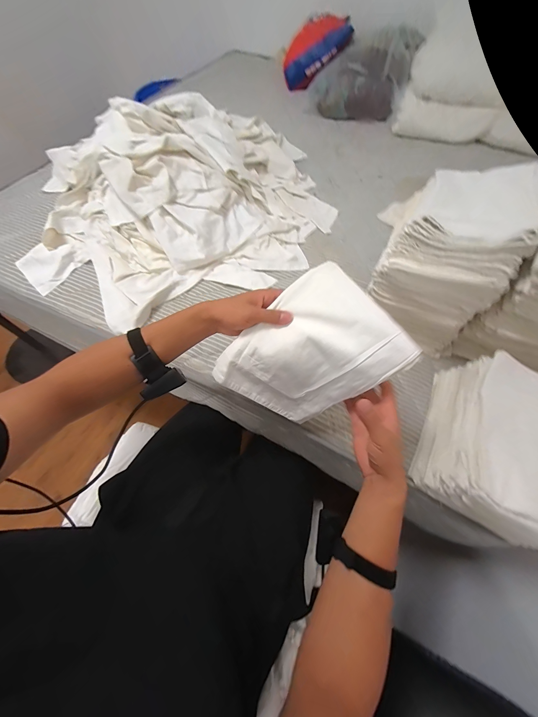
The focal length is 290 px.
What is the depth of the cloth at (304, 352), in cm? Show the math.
Edges: (222, 386), (341, 268)
Real span ~ 26.2 cm
Span in pixels = sqrt((341 - 222)**2 + (386 - 268)**2) = 168 px
Depth = focal length * real span / span in pixels = 290 * 26.2 / 168 = 45.2 cm
